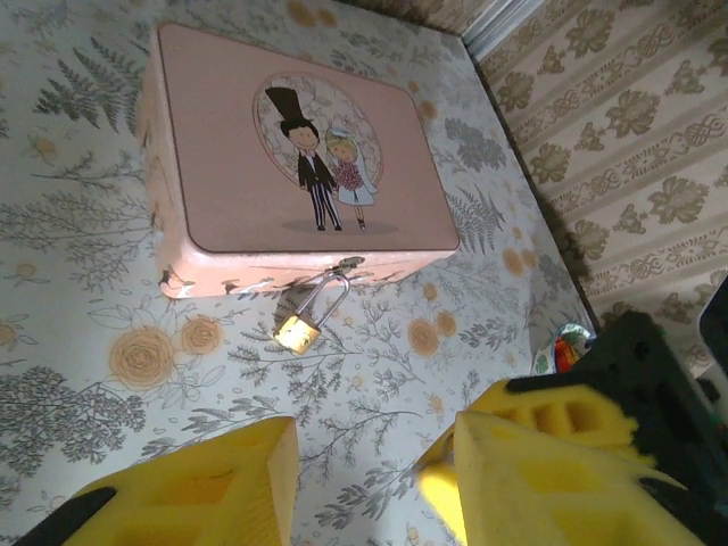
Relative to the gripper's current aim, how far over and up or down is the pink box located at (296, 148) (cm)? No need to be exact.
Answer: 6 cm left, then 1 cm up
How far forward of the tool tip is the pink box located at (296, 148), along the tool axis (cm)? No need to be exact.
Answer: about 27 cm
